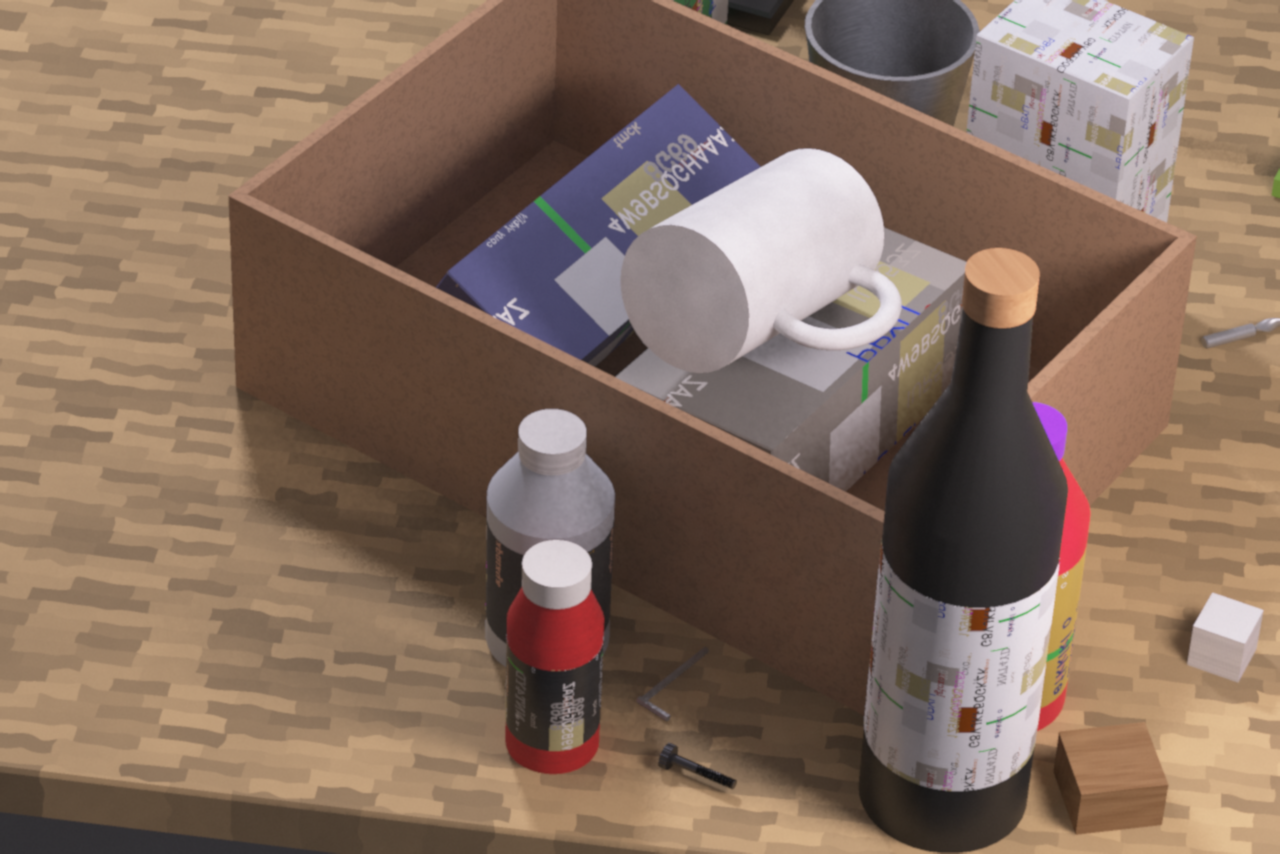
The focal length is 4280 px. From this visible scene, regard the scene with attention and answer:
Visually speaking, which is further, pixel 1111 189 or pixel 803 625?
pixel 1111 189

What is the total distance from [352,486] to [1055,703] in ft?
1.179

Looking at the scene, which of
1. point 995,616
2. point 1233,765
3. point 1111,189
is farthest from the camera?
point 1111,189

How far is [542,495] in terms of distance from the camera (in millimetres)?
1904

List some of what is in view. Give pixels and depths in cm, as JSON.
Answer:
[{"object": "bolt", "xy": [675, 759], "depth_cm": 191.7}]

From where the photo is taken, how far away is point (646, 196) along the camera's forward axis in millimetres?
2108

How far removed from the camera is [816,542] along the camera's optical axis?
190.8cm

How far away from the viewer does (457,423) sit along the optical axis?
201.9 cm

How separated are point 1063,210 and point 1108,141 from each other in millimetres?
40

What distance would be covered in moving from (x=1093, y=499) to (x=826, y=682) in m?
0.191

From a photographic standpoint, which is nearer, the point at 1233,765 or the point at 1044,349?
the point at 1233,765

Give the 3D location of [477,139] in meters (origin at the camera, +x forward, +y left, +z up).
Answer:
(2.195, 0.083, 0.148)

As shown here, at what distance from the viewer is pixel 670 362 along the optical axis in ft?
6.507

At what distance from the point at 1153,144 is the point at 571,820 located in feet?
1.525

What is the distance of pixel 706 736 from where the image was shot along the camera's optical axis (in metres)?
1.940

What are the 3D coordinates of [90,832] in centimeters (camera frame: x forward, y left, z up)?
(308.0, 39.6, -29.2)

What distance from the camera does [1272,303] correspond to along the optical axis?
2.186m

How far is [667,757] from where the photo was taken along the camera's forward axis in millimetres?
1915
